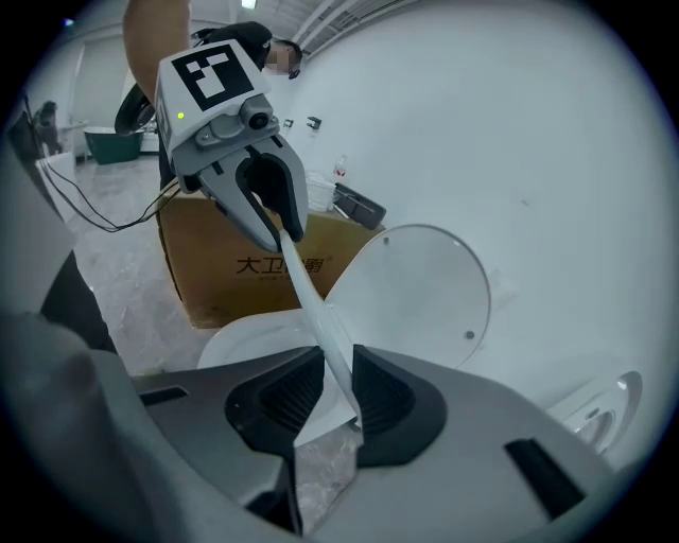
The nearer to the camera, of the spot at (237, 164) and the spot at (317, 141), is the spot at (237, 164).
When the spot at (219, 182) and the spot at (437, 186) are compared by distance to the camera, the closer is the spot at (219, 182).
Between the spot at (234, 283) and the spot at (219, 182), the distance is 53.9 centimetres.
The spot at (454, 195) lies at roughly 48.1 centimetres from the camera.
The 3D distance between the spot at (454, 195) and the spot at (437, 186) comes to 8.1 centimetres.
In camera coordinates, the spot at (225, 223) has a depth of 38.5 centimetres.
